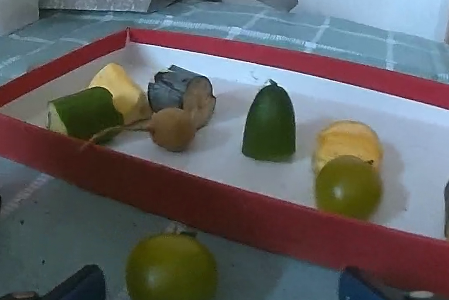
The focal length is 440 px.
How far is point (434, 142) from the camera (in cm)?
29.0
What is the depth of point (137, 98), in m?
0.279
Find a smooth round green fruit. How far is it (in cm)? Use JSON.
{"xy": [169, 270], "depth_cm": 14.9}
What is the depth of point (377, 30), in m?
0.572
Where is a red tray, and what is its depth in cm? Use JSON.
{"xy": [237, 212], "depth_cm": 19.2}
